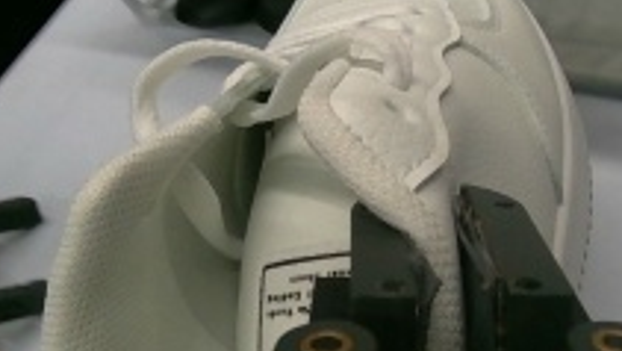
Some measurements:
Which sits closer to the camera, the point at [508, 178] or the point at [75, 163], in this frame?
the point at [508, 178]
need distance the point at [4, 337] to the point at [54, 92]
9.1 in
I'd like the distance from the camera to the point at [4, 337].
17.2 in
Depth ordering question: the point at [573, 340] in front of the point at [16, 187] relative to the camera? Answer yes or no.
yes
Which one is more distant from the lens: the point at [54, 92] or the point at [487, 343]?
the point at [54, 92]
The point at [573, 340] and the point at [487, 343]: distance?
0.5 in
